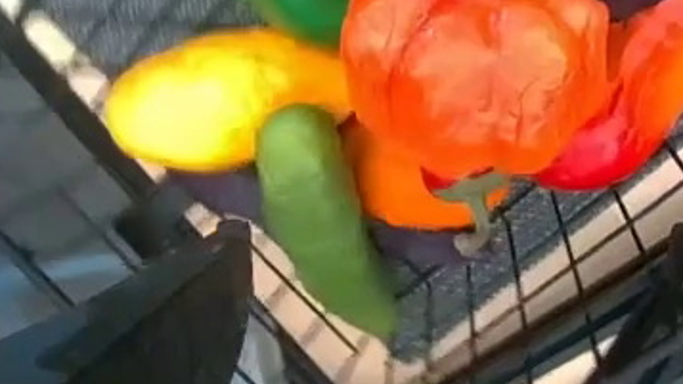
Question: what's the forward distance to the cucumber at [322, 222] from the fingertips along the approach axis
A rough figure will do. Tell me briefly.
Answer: Around 4 in to go.

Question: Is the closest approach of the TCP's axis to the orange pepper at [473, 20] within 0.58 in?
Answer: No.

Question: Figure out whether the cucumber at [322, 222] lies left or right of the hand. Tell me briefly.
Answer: It's left for the cucumber at [322, 222].

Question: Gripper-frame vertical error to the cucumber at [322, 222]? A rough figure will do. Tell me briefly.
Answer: It's 2 in down.

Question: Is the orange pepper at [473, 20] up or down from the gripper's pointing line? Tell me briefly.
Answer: You'd move up.

